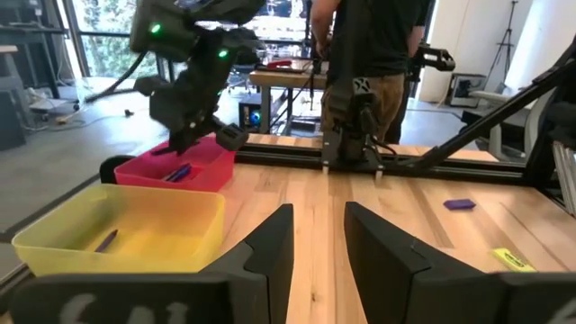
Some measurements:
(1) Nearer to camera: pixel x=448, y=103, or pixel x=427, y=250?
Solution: pixel x=427, y=250
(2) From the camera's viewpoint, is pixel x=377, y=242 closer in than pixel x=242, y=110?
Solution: yes
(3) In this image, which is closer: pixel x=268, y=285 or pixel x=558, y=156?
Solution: pixel x=268, y=285
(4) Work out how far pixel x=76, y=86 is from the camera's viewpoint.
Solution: 389.4 cm
